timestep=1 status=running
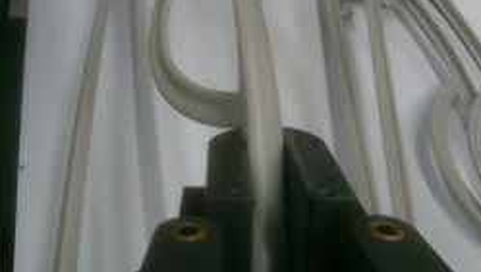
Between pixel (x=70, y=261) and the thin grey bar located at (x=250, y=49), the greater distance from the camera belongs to pixel (x=70, y=261).
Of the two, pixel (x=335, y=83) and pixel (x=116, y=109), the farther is pixel (x=335, y=83).
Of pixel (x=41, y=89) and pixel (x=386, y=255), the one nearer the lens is pixel (x=386, y=255).
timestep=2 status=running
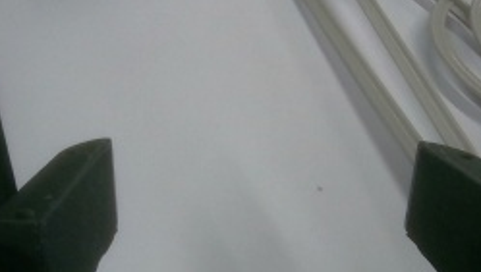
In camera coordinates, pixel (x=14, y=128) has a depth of 22.6 cm.
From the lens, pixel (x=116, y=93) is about 24.3 cm away.
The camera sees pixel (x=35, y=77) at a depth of 24.8 cm.
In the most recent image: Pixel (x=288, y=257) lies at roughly 18.8 cm from the camera.
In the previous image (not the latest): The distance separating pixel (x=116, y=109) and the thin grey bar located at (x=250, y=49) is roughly 15.8 cm.
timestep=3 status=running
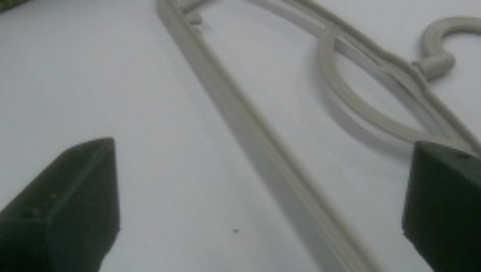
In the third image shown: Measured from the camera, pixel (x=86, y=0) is 32.2 cm away.
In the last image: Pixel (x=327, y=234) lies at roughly 19.4 cm from the camera.
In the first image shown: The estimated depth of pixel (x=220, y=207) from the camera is 7.6 cm.
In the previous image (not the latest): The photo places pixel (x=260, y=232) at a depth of 19.4 cm.
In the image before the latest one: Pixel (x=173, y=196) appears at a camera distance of 20.4 cm.
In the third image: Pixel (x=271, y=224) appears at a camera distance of 19.9 cm.
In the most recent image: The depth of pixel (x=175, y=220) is 20.3 cm.
